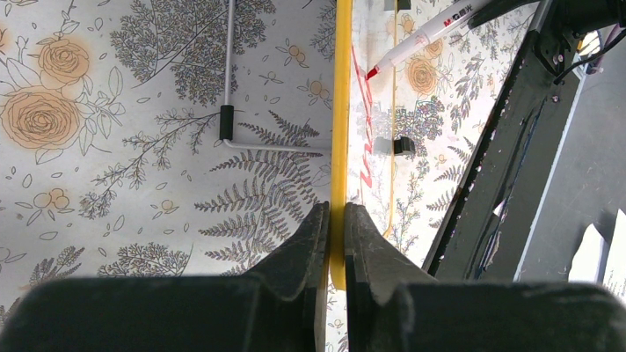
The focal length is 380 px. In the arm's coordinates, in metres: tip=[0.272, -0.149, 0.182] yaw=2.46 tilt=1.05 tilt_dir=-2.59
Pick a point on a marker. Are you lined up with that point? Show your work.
Marker: at (453, 17)
Spot straight below the gripper: (235, 206)
Gap right in the picture ~ 0.058 m
Gap up in the picture ~ 0.093 m
Picture right, in the arm's axes = (cos(yaw), sin(yaw)) = (cos(2.46), sin(2.46)) = (-0.777, 0.630)
Picture up, in the arm's axes = (-sin(yaw), cos(yaw)) = (-0.630, -0.777)
Move = gap right * picture right + gap up * picture up = 0.058 * (-0.777, 0.630) + 0.093 * (-0.630, -0.777) = (-0.104, -0.036) m
New position = tip + move = (0.272, -0.149) + (-0.104, -0.036) = (0.168, -0.185) m
Distance to move = sqrt((-0.104)**2 + (-0.036)**2) = 0.110 m
Lined up (within 0.02 m)? 0.110 >= 0.02, so no
